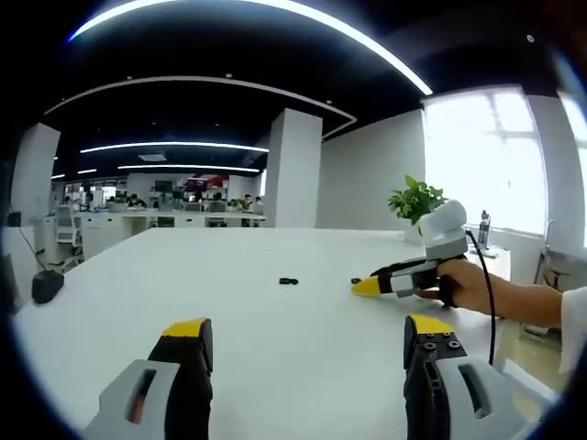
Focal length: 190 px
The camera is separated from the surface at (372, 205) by 287cm.
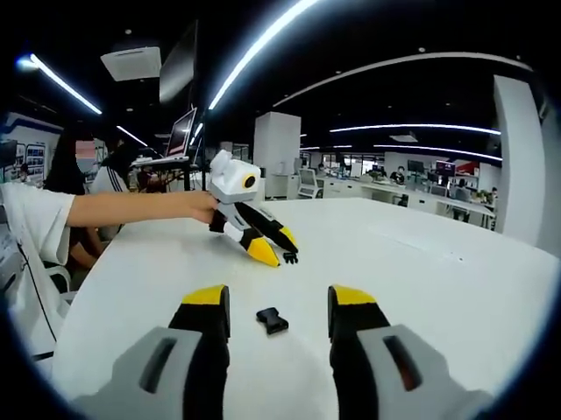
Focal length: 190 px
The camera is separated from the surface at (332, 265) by 29cm.
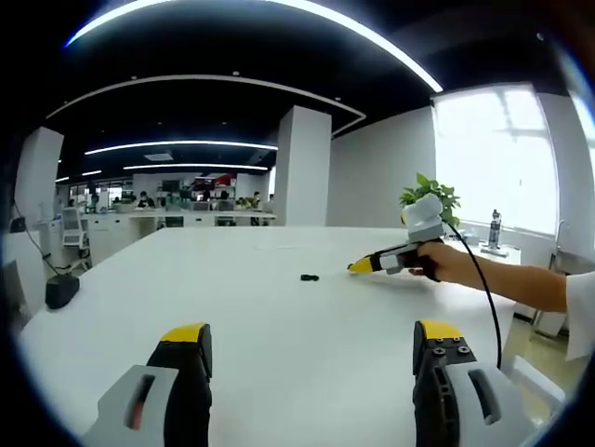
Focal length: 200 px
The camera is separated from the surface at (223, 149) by 466cm.
